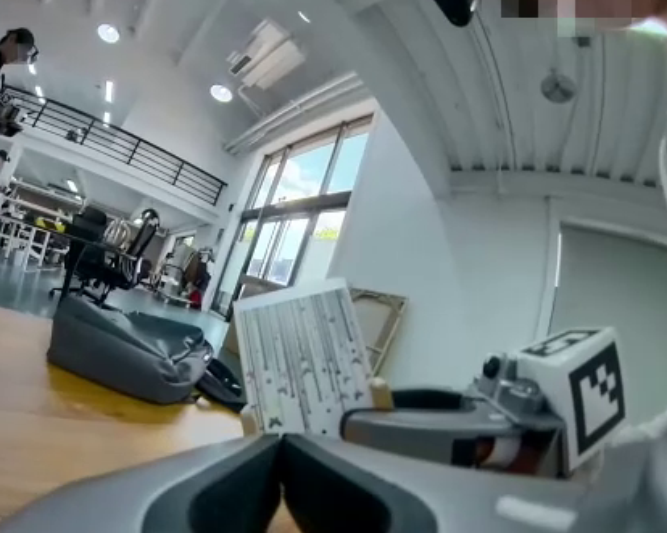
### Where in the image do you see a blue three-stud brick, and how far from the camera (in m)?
Not visible.

